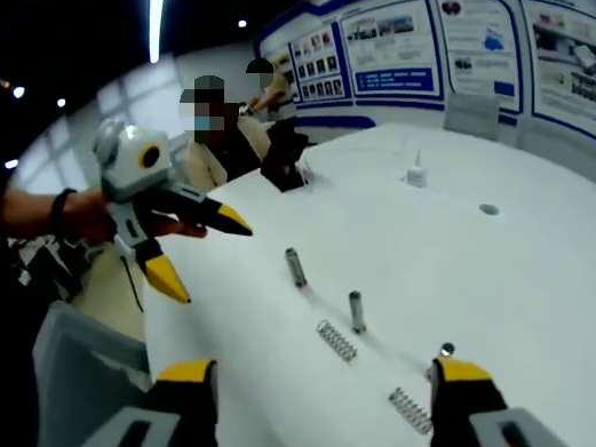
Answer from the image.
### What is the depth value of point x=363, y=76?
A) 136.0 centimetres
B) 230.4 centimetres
B

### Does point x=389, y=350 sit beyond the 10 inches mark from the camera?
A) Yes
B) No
B

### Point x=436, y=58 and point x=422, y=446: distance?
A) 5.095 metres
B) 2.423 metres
B

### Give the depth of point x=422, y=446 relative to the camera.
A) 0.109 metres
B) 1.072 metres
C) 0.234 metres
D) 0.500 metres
A

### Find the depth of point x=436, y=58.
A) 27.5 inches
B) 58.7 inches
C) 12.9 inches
B

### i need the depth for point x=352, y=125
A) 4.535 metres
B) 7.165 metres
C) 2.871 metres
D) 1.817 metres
C

